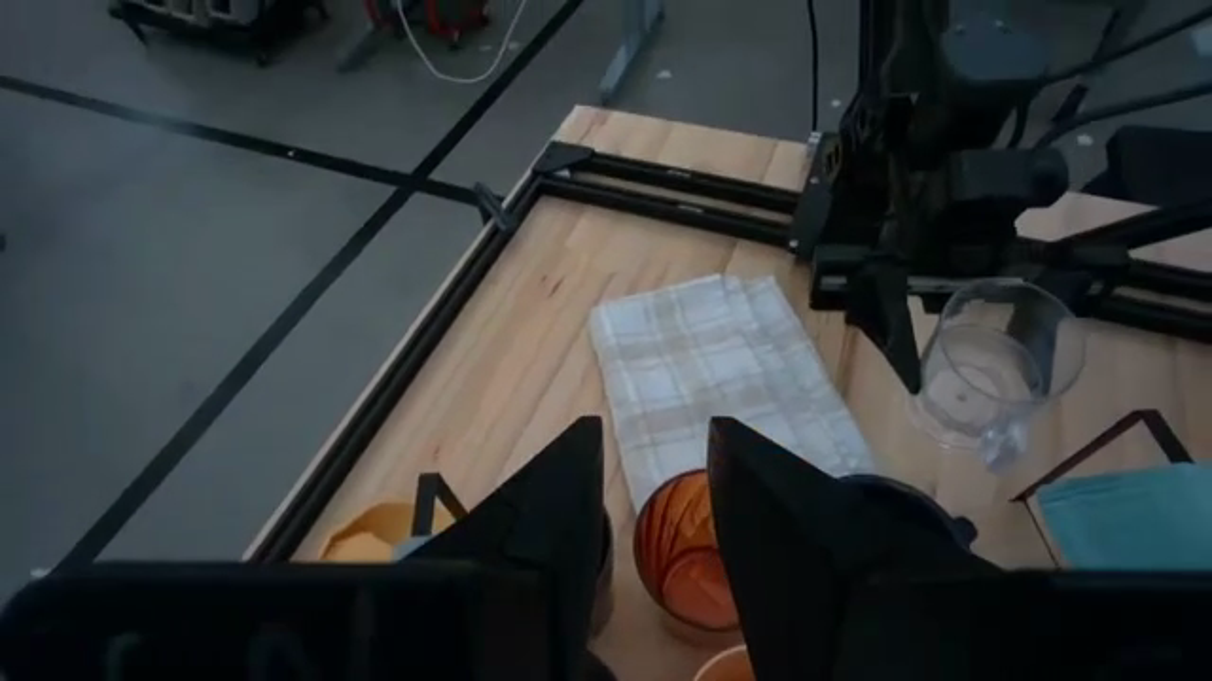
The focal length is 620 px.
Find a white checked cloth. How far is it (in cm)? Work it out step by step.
Location: (705, 349)
Opposite edges: (614, 415), (822, 365)
Apparent span = sqrt((822 - 614)^2 + (415 - 365)^2) = 214 px
True span ≈ 19.8 cm
Distance from the camera = focal length * true span / apparent span = 620 * 19.8 / 214 = 57.4 cm
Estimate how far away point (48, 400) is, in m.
1.73
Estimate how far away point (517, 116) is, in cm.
236.4
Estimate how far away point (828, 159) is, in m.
0.60
